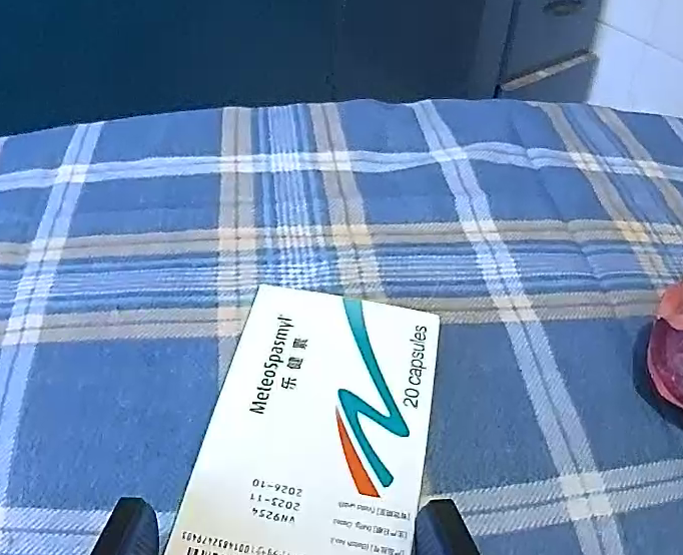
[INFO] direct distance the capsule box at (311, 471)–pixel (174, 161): 0.16 meters
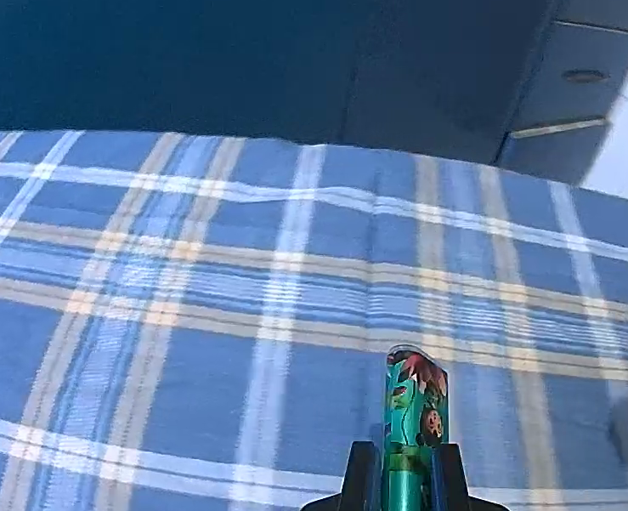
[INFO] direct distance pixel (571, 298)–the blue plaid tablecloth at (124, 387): 0.21 meters
